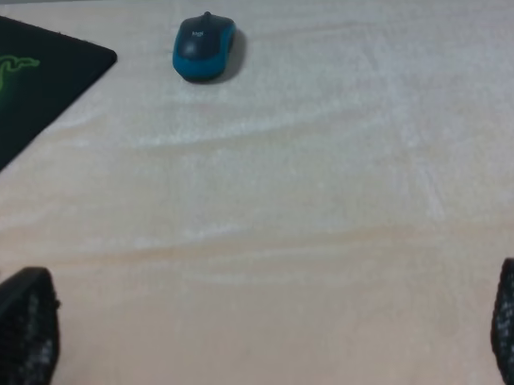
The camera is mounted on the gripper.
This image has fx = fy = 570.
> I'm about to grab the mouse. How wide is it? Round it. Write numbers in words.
five centimetres
